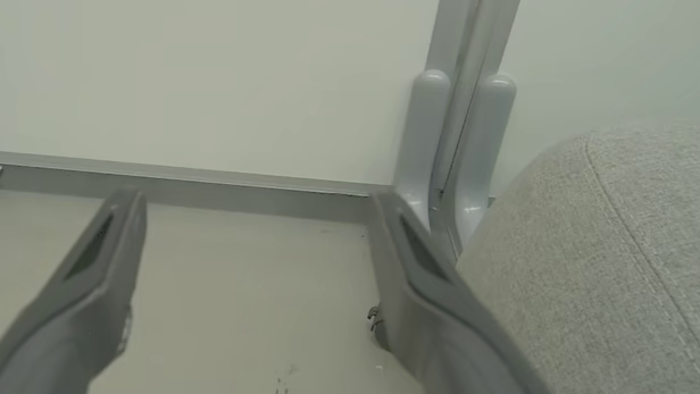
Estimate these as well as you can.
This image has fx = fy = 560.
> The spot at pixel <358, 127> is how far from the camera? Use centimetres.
Close to 65.4cm.
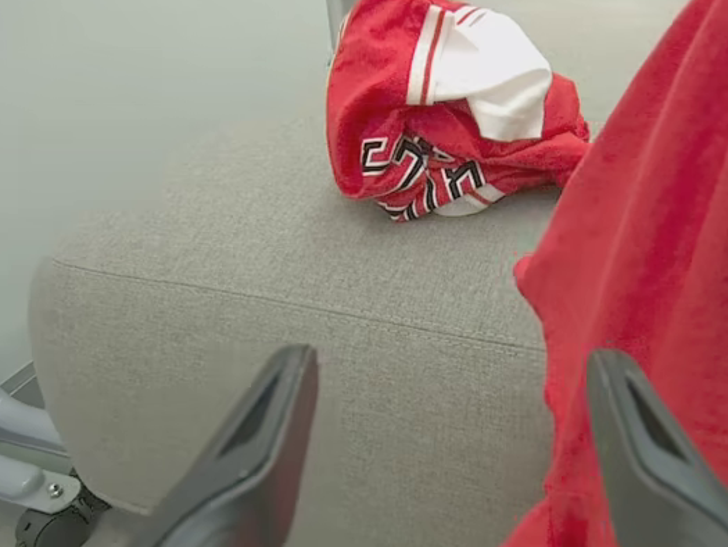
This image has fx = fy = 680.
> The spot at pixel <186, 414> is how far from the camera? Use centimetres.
Close to 46.7cm.
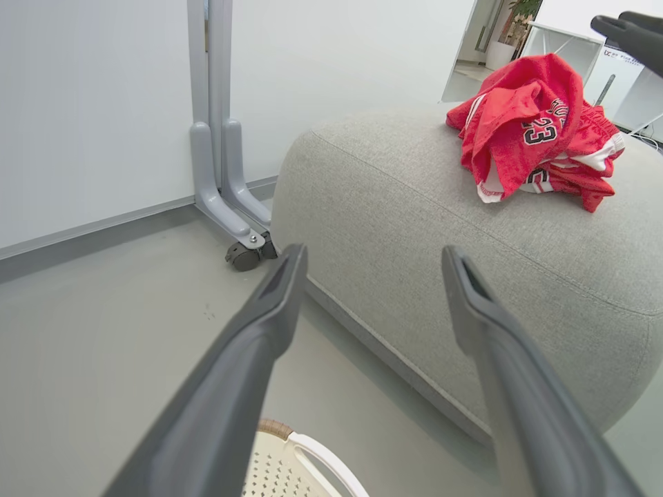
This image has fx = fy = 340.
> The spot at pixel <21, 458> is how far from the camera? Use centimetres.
Close to 40.6cm.
